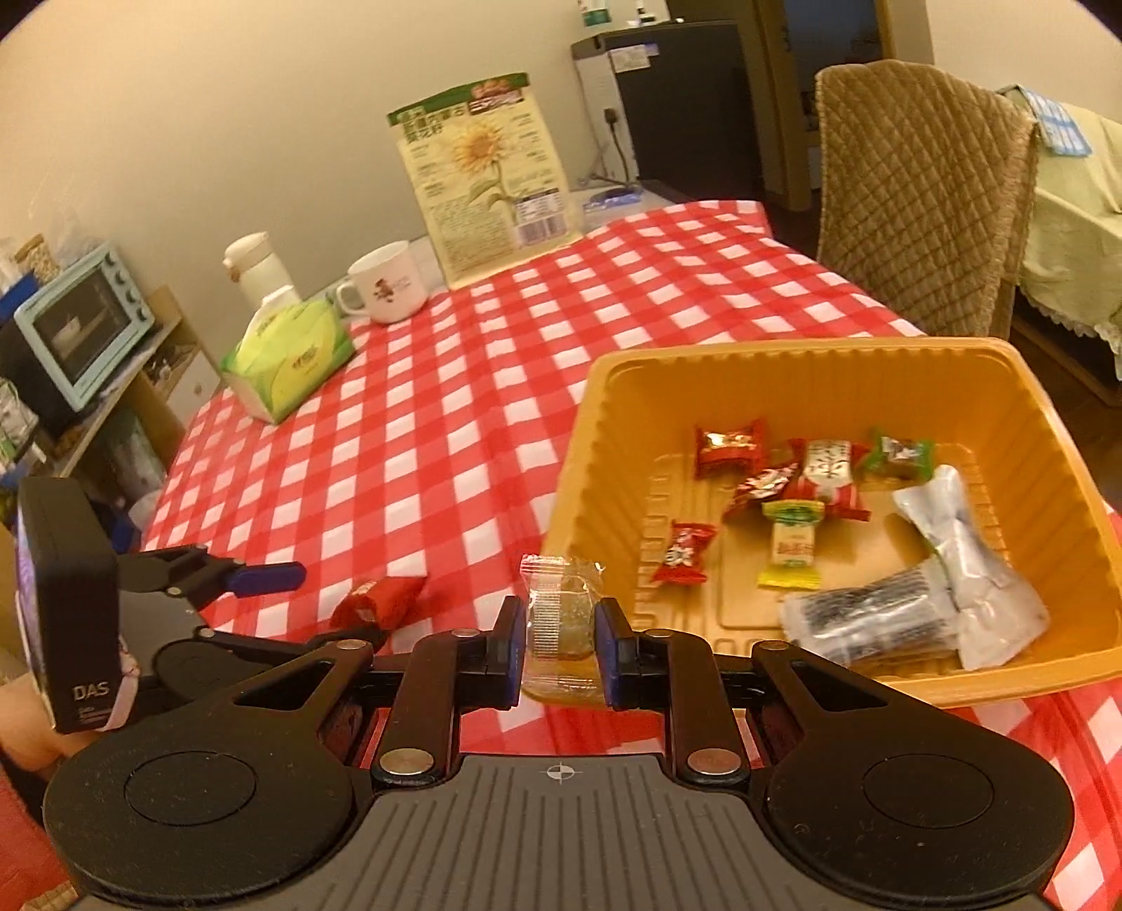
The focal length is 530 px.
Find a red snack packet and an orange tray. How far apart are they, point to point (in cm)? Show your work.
Red snack packet: pixel (679, 567), depth ≈ 25.5 cm
Orange tray: pixel (972, 396), depth ≈ 24.7 cm
Difference in the image plane ≈ 21.7 cm
Depth difference = 25.5 − 24.7 = 0.8 cm
Total distance = √(difference in the image plane² + depth difference²) = √(21.7² + 0.8²) = 21.7 cm
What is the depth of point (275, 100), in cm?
85.7
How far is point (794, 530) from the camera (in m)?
0.25
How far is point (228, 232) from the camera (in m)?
1.04
